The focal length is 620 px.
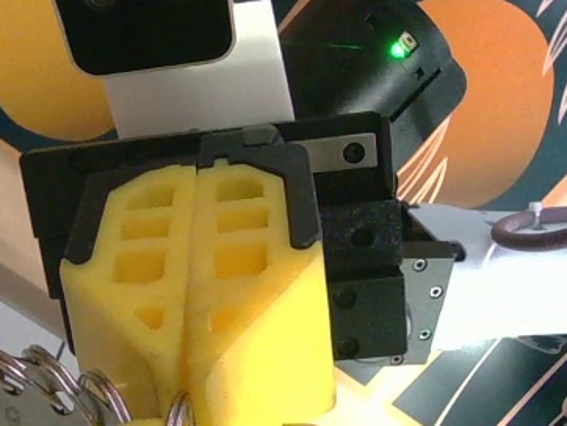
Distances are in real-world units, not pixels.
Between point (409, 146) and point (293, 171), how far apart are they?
0.14m

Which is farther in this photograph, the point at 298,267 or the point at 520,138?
the point at 520,138

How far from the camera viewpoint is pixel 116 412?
0.352 feet

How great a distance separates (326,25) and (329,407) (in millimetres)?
156

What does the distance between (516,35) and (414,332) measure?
0.48 metres

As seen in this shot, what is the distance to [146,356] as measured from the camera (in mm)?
99

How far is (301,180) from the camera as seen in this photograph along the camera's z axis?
136 mm

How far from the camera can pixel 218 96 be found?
0.18 metres

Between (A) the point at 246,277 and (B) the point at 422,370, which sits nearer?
(A) the point at 246,277

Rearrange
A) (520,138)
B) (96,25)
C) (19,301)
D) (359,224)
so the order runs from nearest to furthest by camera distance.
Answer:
(96,25) < (359,224) < (19,301) < (520,138)

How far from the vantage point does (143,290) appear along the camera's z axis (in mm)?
109

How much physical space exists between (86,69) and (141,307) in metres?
0.08

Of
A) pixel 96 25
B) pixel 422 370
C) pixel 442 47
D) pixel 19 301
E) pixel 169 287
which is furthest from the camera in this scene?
pixel 422 370

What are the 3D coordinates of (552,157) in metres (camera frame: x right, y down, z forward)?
(0.289, -0.060, 0.706)

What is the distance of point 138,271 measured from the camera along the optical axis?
11.9 cm

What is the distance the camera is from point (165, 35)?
157 mm

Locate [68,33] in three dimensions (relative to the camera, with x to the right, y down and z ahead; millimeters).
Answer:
(-55, -46, 154)

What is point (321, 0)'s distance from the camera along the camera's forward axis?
0.24 meters

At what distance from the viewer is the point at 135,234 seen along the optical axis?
12.9 cm

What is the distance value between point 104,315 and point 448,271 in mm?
199

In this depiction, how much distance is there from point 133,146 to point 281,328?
0.257ft

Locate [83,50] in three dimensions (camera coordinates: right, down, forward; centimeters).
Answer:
(-5.2, -4.2, 15.8)

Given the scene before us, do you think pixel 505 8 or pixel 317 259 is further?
pixel 505 8
